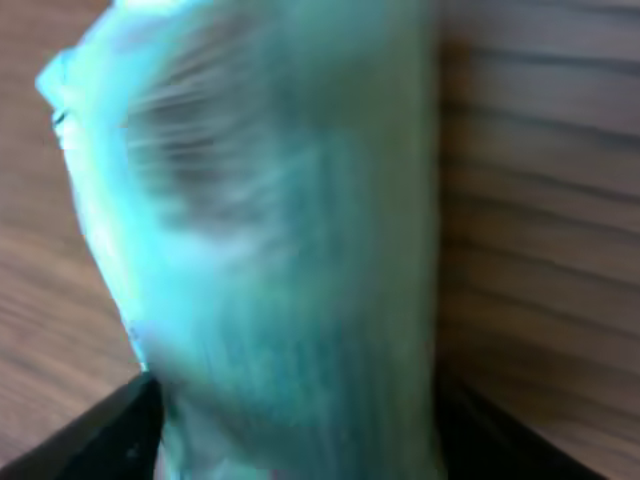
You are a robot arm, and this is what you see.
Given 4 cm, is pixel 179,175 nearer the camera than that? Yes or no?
no
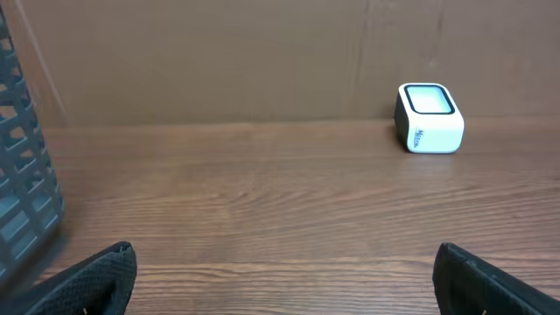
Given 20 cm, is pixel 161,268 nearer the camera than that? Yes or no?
no
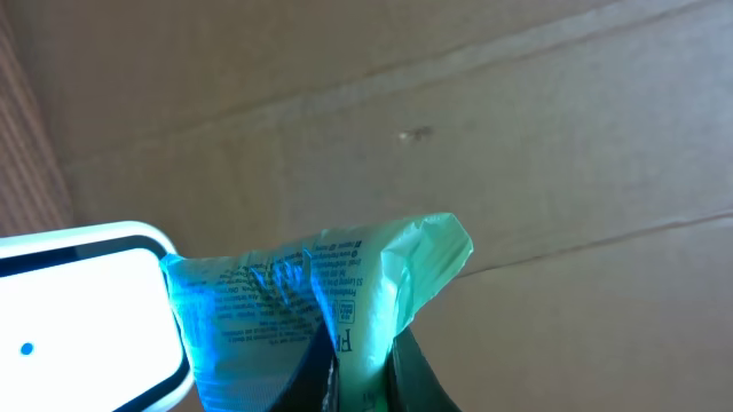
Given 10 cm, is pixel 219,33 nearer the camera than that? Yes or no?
no
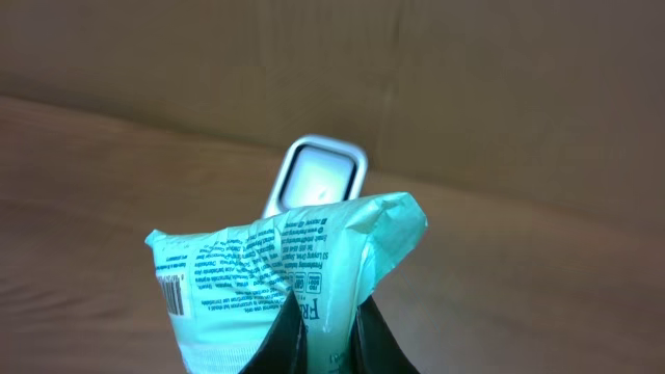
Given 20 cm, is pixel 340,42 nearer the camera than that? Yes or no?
no
